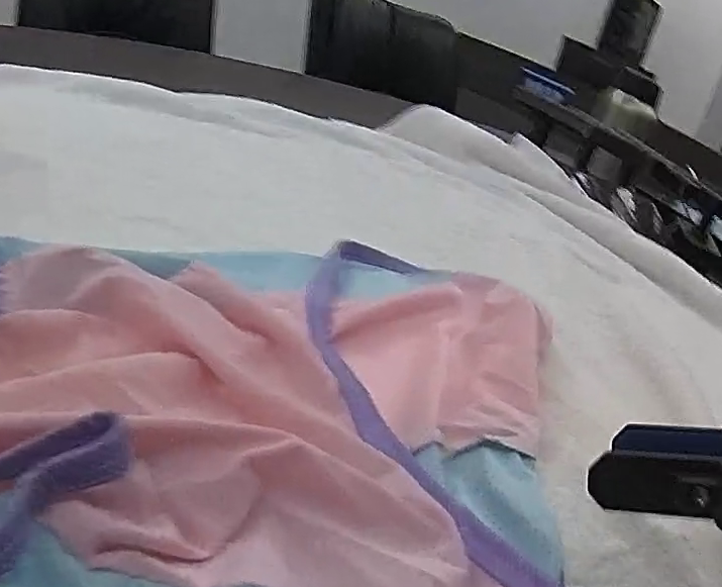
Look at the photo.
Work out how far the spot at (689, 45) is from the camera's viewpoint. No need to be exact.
414 cm
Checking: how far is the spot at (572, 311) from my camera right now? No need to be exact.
53 cm
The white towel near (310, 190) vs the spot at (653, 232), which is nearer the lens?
the white towel near (310, 190)
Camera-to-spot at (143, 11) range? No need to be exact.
168 cm
